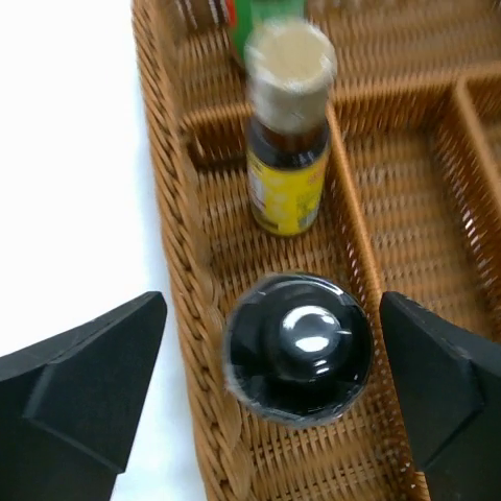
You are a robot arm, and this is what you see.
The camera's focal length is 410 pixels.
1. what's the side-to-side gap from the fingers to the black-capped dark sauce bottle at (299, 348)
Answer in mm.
right by 10 mm
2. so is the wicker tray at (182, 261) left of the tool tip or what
yep
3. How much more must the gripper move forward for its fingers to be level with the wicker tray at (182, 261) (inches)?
2.2 in
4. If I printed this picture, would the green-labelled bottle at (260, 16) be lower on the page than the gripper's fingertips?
nope
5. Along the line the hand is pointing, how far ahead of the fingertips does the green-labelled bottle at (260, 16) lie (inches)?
6.9 in
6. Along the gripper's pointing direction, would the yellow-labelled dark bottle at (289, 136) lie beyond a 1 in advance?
yep
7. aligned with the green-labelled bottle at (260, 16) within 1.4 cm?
nope
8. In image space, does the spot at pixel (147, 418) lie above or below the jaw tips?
below
